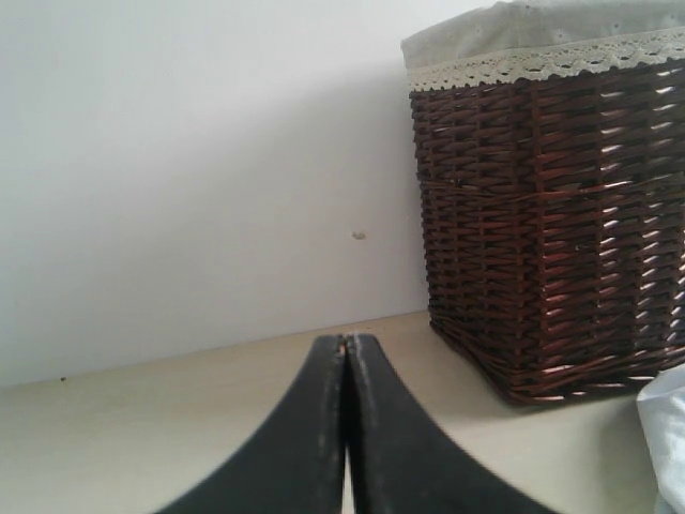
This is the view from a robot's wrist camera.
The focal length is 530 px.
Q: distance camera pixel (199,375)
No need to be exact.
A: 64 cm
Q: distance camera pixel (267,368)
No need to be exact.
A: 63 cm
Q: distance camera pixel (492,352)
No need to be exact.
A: 53 cm
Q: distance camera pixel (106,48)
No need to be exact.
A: 60 cm
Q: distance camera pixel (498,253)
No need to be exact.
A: 49 cm
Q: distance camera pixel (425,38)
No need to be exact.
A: 54 cm
